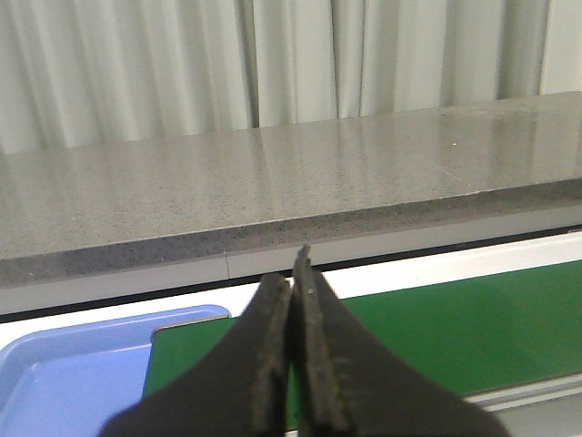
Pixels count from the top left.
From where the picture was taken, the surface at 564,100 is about 1172 mm away.
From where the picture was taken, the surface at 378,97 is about 1253 mm away.
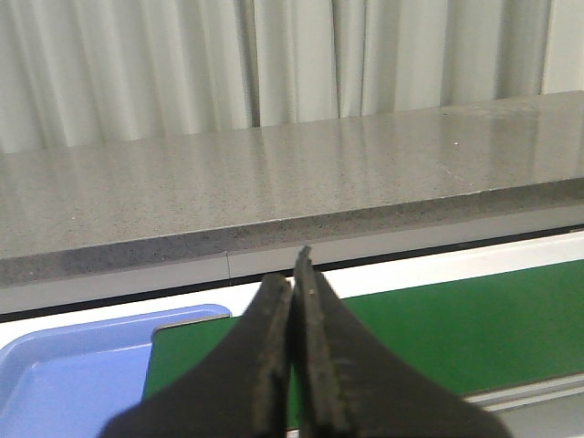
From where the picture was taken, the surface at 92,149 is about 1134 mm away.
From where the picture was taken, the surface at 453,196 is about 648 mm away.
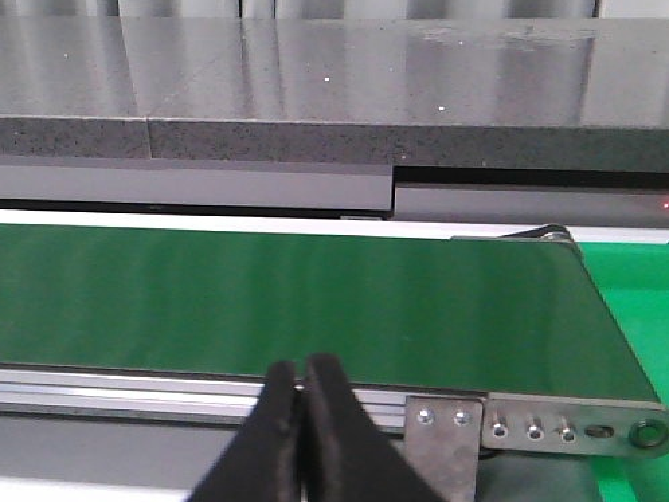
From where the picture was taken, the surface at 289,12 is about 1141 mm away.
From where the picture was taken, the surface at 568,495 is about 338 mm away.
